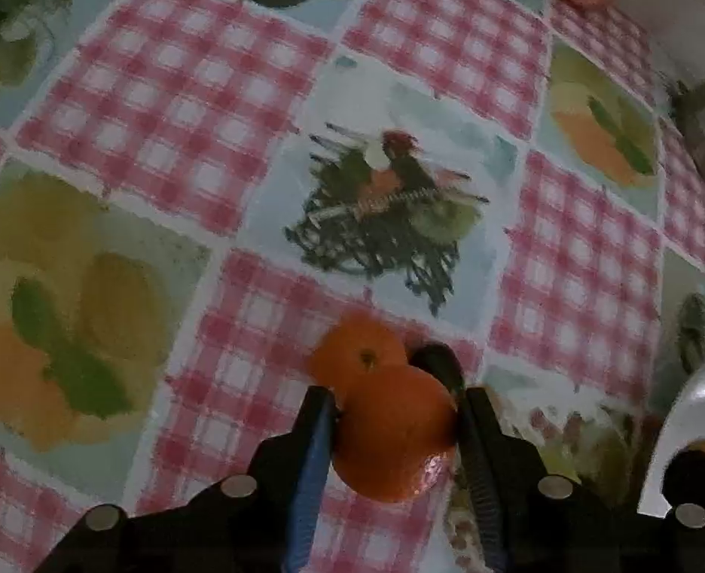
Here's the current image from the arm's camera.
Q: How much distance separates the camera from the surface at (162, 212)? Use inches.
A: 7.2
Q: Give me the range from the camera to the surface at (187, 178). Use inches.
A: 7.4
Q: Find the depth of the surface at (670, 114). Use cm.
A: 31.8
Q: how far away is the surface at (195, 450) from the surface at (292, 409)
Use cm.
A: 4.3
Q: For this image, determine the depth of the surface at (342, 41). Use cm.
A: 22.6
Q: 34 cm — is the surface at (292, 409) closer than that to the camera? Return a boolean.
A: true
